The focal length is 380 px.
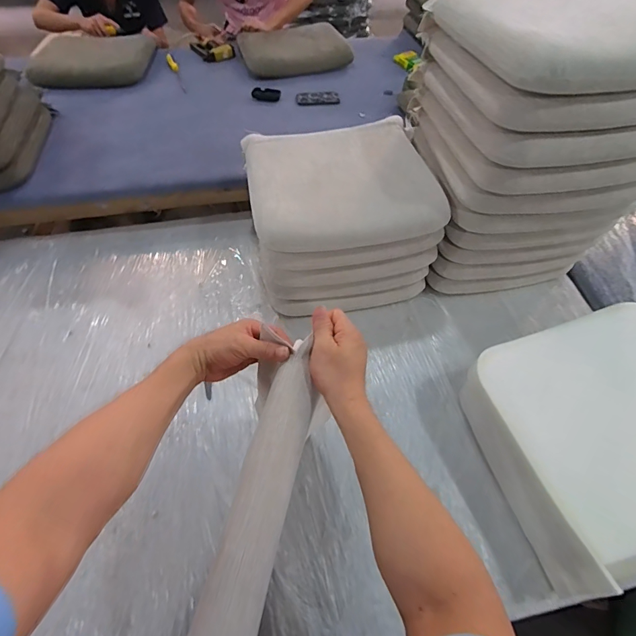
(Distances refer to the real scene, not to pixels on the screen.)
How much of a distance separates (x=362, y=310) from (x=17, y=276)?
3.318ft

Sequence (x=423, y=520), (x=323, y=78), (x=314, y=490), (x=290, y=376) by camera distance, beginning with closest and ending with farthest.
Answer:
(x=423, y=520) → (x=290, y=376) → (x=314, y=490) → (x=323, y=78)

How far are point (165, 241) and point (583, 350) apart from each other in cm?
116.9

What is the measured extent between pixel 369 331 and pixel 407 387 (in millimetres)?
186

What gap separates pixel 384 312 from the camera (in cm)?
106.0

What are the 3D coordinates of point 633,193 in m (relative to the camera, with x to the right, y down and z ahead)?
(0.682, -0.268, 0.815)

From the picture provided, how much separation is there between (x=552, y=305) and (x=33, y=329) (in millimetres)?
1419

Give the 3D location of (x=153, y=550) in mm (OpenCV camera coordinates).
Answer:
(-320, 452, 735)

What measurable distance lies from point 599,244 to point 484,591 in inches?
50.33

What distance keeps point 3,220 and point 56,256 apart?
248 mm

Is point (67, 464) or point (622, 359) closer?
point (67, 464)

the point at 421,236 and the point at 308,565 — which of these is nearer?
the point at 308,565

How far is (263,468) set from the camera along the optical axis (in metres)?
0.406

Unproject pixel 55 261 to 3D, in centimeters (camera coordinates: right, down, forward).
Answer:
(-79.6, -17.0, 114.4)

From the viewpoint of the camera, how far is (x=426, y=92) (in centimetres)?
94.0

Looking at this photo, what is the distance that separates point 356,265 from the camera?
0.903 meters

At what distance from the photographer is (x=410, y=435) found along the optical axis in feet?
2.858

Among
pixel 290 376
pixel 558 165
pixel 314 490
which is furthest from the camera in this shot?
pixel 314 490

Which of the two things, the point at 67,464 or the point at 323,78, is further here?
the point at 323,78

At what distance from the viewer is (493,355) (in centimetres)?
79.3

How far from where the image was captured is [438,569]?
353 millimetres

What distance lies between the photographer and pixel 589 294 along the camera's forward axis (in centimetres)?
109.2

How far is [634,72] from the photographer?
58.9 centimetres
